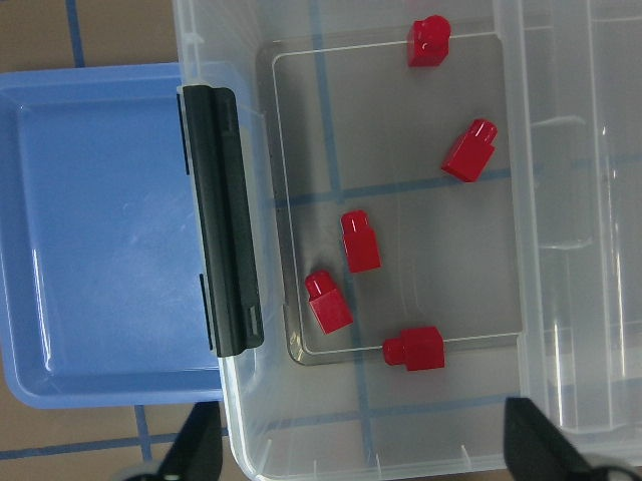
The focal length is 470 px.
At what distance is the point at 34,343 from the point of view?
478mm

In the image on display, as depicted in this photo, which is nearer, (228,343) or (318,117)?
(228,343)

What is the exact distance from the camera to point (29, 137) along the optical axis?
1.523ft

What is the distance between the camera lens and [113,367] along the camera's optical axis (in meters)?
0.488

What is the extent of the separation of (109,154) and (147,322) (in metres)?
0.175

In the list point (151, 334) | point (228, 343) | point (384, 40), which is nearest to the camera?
point (228, 343)

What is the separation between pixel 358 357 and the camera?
0.484 meters

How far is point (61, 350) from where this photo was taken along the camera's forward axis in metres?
0.487

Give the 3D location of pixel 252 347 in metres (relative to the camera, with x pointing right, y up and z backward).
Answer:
(-0.048, -0.071, -0.315)

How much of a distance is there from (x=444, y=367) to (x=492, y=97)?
0.276 metres

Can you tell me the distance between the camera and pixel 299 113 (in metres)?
0.460

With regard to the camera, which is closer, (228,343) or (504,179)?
(228,343)

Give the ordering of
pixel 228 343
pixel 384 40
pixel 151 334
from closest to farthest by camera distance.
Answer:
pixel 228 343
pixel 384 40
pixel 151 334

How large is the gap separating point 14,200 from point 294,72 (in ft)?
0.998

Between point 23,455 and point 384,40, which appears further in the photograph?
point 23,455

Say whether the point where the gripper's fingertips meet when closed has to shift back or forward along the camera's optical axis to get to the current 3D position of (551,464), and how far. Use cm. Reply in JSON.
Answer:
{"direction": "back", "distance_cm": 4.6}

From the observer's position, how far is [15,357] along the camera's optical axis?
0.460m

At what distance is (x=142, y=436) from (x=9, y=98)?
0.367m

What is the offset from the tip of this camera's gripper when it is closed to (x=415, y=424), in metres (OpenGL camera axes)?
(0.085, -0.135, -0.332)

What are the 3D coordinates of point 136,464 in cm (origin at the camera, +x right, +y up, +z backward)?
(-20.0, -23.9, -49.8)

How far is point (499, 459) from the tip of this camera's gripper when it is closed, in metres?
0.222

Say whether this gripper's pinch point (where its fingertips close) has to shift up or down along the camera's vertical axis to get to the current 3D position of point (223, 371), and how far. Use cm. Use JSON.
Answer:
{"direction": "down", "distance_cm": 2.8}

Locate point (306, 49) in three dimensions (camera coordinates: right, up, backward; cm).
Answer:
(-1.7, 18.8, -45.3)

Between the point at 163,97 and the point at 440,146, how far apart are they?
0.279 meters

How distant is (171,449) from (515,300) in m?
0.430

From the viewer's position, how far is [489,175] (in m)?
0.465

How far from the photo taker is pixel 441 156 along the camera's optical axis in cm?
46.3
